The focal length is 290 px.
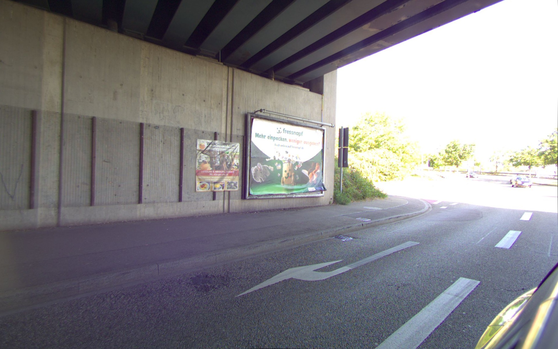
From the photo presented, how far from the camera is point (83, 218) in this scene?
21.7 ft

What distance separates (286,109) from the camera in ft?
34.9

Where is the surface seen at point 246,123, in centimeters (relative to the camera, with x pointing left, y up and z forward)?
(95, 150, 948)

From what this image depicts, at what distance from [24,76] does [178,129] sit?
10.9ft

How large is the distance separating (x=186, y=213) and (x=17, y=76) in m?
4.68

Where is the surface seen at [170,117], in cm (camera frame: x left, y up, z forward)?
(286, 140, 788)

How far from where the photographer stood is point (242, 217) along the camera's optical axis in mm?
8229

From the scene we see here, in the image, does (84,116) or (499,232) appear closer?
(84,116)

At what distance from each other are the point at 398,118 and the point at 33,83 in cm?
6297

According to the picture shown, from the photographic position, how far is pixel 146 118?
748cm

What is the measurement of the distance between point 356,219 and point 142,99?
22.5 feet

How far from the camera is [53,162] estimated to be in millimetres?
6309

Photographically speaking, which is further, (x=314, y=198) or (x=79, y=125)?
(x=314, y=198)

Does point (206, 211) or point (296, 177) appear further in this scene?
point (296, 177)

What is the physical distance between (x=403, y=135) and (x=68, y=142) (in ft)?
201

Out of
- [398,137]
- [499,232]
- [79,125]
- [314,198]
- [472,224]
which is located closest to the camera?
[79,125]

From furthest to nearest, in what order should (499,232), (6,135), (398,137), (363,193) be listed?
1. (398,137)
2. (363,193)
3. (499,232)
4. (6,135)

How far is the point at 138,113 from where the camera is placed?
7.36 meters

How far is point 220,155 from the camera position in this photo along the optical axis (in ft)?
29.0

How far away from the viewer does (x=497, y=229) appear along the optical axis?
819 centimetres

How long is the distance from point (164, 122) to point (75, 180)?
8.10ft

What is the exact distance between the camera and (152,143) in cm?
758

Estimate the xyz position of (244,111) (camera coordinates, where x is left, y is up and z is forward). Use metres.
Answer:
(1.00, 1.89, 9.45)
